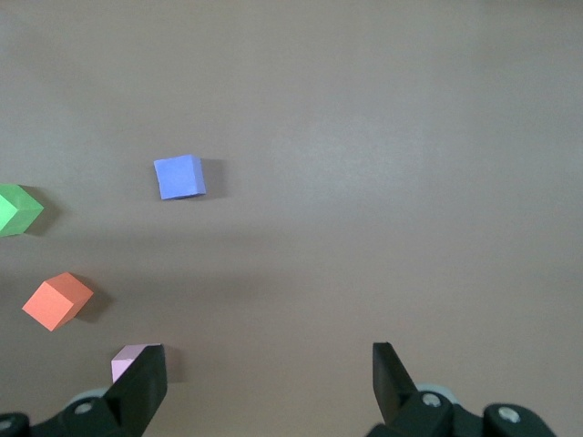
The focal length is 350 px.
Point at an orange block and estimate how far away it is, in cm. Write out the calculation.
Location: (59, 298)
Opposite edges: (40, 286), (75, 315)
Size in the image = sqrt((75 - 40)^2 + (315 - 286)^2) = 45 px
Physical size ≈ 7.1 cm
Depth = focal length * physical size / size in the image = 350 * 7.1 / 45 = 55.2 cm
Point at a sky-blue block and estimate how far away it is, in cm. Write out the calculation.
Location: (180, 179)
Opposite edges: (176, 156), (183, 197)
Size in the image = sqrt((183 - 176)^2 + (197 - 156)^2) = 42 px
Physical size ≈ 6.4 cm
Depth = focal length * physical size / size in the image = 350 * 6.4 / 42 = 53.3 cm
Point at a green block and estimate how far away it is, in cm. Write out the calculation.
Location: (21, 209)
Opposite edges: (21, 188), (21, 232)
Size in the image = 232 - 188 = 44 px
Physical size ≈ 7.3 cm
Depth = focal length * physical size / size in the image = 350 * 7.3 / 44 = 58.1 cm
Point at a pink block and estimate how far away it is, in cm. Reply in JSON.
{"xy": [128, 350], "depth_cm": 60.6}
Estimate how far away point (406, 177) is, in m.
0.612
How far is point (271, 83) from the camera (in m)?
0.596
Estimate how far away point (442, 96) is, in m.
0.601
